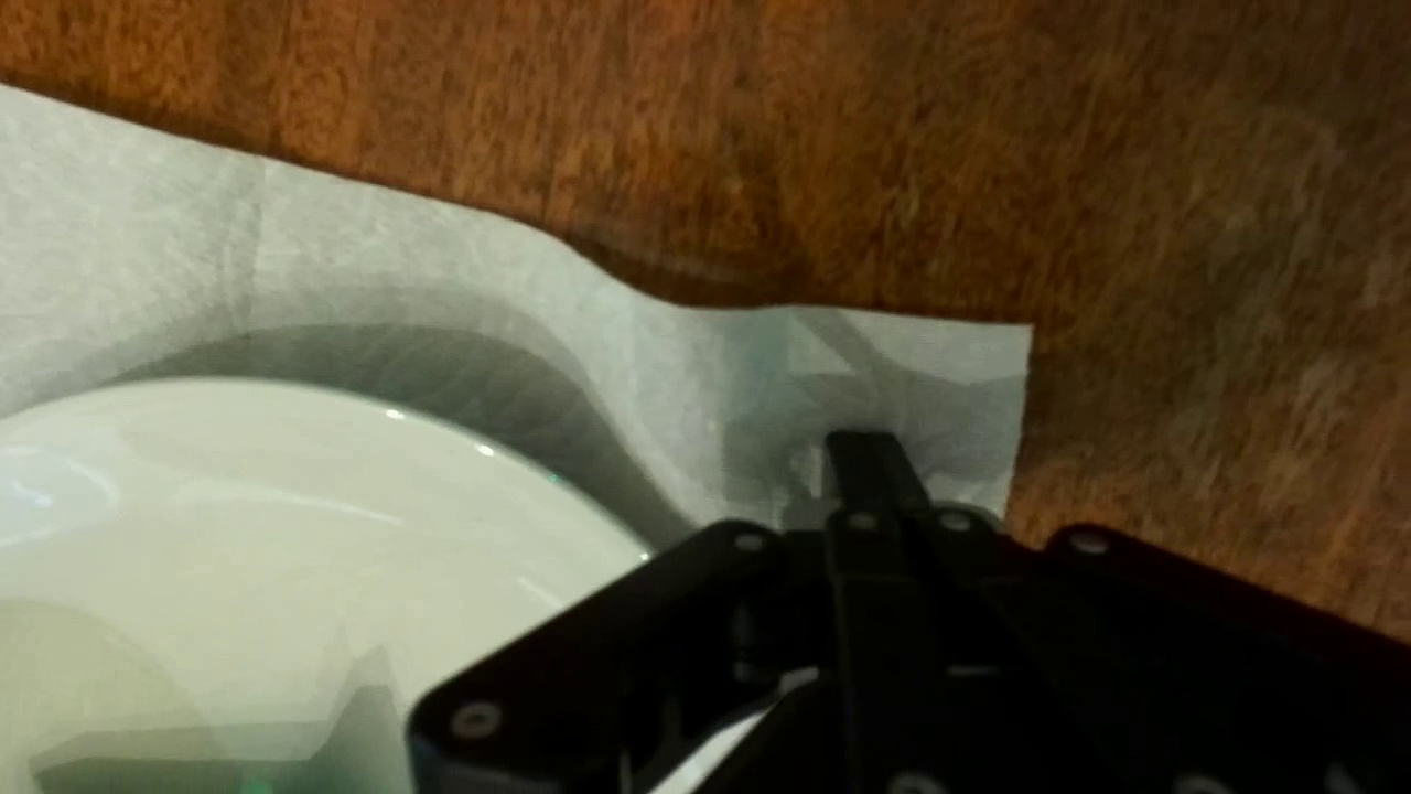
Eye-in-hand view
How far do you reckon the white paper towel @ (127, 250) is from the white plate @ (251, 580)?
74 mm
